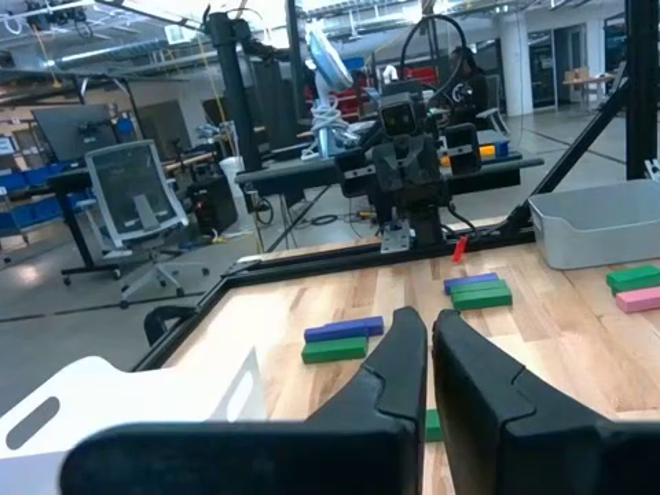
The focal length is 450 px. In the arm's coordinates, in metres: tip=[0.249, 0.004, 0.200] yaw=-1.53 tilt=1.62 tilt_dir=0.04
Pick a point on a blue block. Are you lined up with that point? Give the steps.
Blue block: at (367, 327)
Where the gripper would land if lowered straight down: below the image
Offset right in the image ≈ -0.072 m
Offset up in the image ≈ 0.389 m
Image right, in the arm's axes = (cos(yaw), sin(yaw)) = (cos(-1.53), sin(-1.53)) = (0.041, -0.999)
Image up, in the arm's axes = (-sin(yaw), cos(yaw)) = (0.999, 0.041)
Move = offset right × image right + offset up × image up = -0.072 × (0.041, -0.999) + 0.389 × (0.999, 0.041) = (0.386, 0.088) m
Goal = tip + move = (0.249, 0.004) + (0.386, 0.088) = (0.635, 0.092) m
Length of the move = √(0.386² + 0.088²) = 0.396 m
Lined up (within 0.02 m)? 0.396 ≥ 0.02, so no
